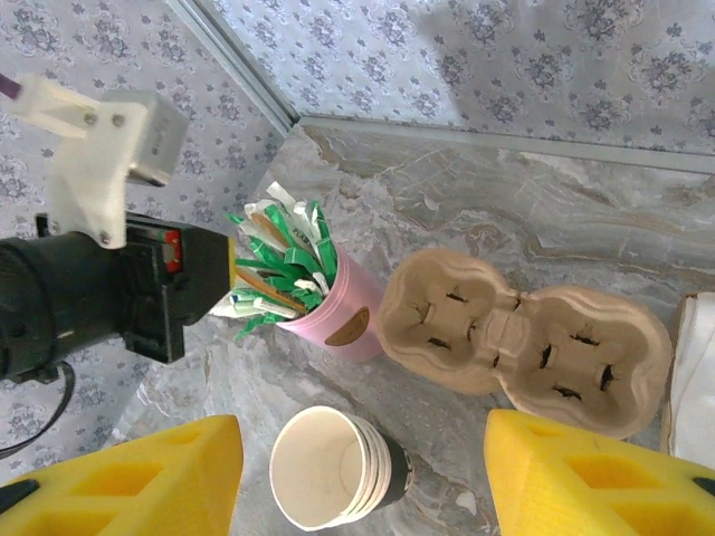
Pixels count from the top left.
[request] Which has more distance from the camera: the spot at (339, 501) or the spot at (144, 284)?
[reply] the spot at (339, 501)
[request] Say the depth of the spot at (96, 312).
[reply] approx. 19.8 cm
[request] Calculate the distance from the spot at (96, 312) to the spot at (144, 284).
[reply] approx. 2.4 cm
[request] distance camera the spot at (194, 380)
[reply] approx. 64.9 cm
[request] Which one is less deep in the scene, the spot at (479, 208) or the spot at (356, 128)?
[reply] the spot at (479, 208)
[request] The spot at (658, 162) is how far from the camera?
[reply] approx. 48.8 cm
